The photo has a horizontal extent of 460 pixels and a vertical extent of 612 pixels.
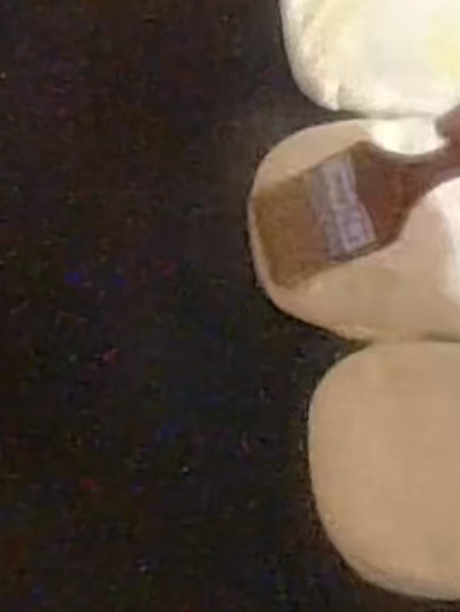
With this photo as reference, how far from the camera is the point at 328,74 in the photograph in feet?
1.845

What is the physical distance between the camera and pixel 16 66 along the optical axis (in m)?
0.654

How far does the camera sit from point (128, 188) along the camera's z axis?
0.701 m

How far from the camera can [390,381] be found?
19.77 inches

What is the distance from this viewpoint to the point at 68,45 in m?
0.663

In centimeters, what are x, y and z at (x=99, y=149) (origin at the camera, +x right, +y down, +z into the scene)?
(-8.2, -9.9, 68.8)

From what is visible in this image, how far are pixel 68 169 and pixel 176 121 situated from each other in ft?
0.247

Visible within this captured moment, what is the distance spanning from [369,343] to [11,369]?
0.286 m

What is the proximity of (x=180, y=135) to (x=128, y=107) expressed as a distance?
3.8cm

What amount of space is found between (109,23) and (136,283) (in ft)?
0.548

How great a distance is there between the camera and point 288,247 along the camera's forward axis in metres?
0.509

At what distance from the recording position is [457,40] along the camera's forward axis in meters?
0.575

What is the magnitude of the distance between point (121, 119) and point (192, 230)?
0.086 meters

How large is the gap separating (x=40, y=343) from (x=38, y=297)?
0.032 metres

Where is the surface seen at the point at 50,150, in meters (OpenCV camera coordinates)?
(-0.111, -0.096, 0.678)

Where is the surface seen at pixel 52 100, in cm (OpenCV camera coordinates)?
(-10.9, -12.6, 66.8)

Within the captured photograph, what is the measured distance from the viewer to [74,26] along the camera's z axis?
0.661 metres

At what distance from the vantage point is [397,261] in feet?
1.698
